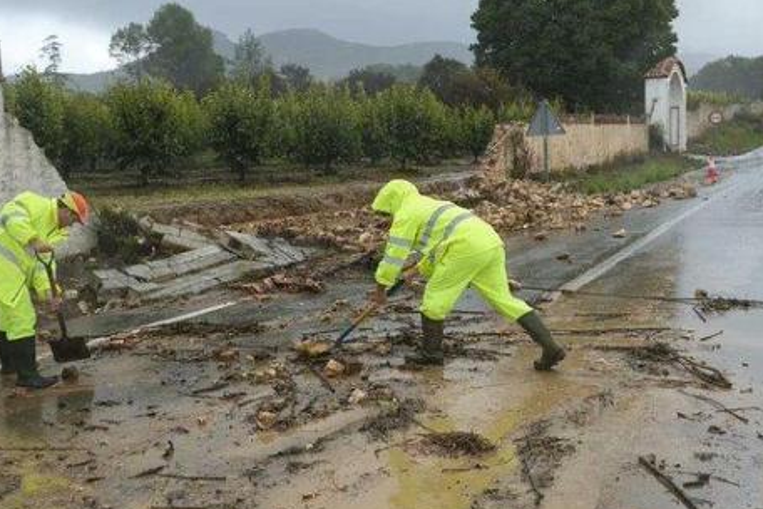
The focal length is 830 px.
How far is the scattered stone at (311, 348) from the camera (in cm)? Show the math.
Edge pixels: (294, 347), (332, 350)
Real size ≈ 31.9 cm
Apparent size = sqrt((332 - 294)^2 + (350 - 347)^2) = 38 px
Distance from the camera = focal length * real size / apparent size = 830 * 31.9 / 38 = 696.8 cm
